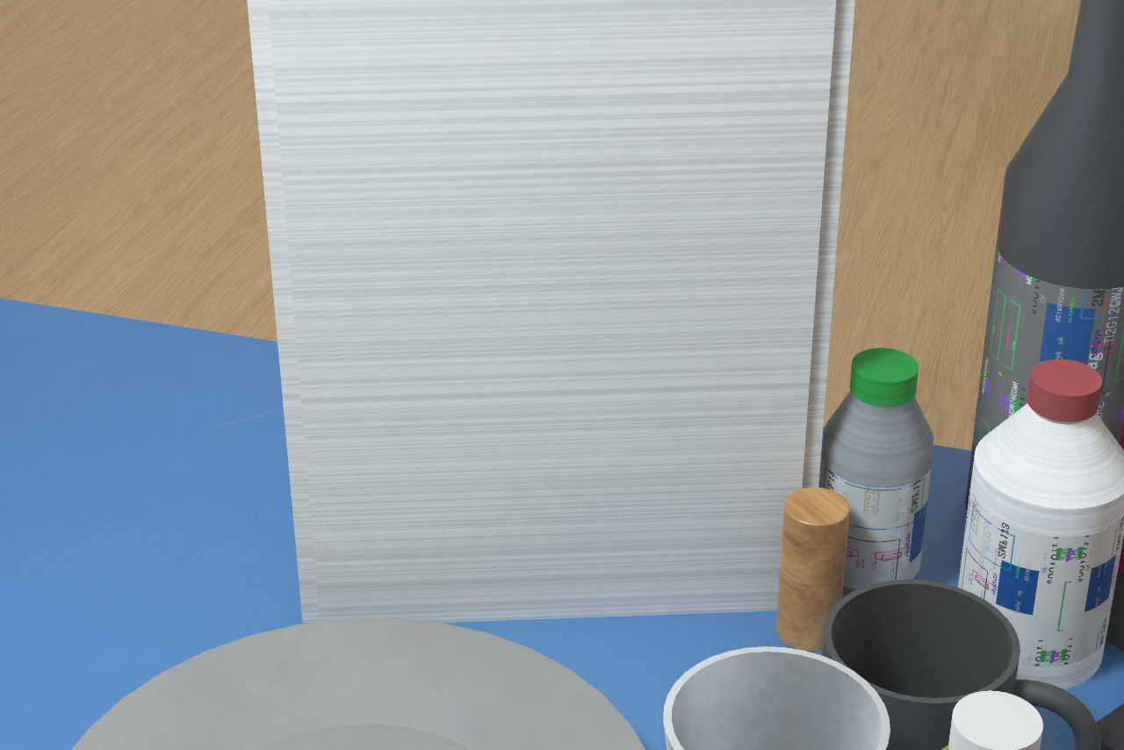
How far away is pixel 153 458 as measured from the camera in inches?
42.93

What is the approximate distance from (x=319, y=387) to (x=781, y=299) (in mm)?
205

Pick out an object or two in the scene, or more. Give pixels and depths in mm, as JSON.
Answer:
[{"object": "cylinder", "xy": [810, 565], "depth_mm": 927}]

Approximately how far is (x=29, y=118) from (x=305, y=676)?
213.4cm

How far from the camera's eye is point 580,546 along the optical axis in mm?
954

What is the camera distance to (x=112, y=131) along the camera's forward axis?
9.383 feet

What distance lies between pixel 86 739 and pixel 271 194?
0.244 m

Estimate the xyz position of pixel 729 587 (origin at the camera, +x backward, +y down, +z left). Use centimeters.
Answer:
(-97.1, 10.0, -7.9)

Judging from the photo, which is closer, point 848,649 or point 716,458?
point 848,649

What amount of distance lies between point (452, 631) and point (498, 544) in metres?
0.046

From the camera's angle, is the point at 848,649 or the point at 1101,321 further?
the point at 1101,321

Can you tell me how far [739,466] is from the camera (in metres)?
0.935

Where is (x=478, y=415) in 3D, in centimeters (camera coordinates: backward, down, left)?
(-91.3, 1.8, 3.7)

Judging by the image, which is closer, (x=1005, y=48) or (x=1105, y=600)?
(x=1105, y=600)

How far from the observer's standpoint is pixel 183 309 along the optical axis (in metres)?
2.440

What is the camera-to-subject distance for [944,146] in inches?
110.61

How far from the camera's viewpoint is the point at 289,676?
0.920 meters

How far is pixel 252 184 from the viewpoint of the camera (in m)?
2.718
